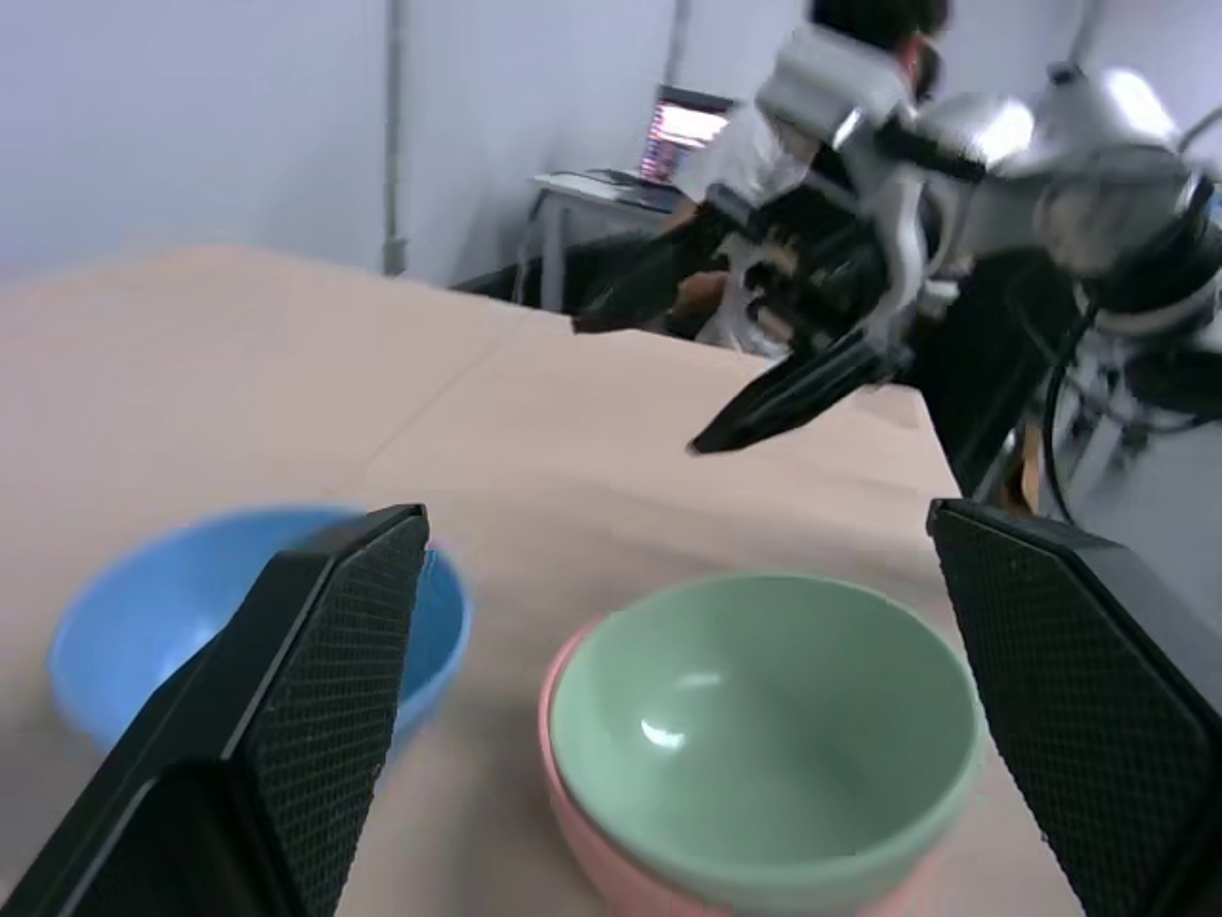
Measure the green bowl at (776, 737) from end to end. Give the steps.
Real span ≈ 12.9 cm
Edges: (621, 613), (925, 856)
Span in the image = √((925 − 621)² + (856 − 613)²) = 389 px
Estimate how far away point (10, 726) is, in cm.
27.2
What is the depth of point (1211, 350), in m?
0.346
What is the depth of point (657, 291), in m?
0.285
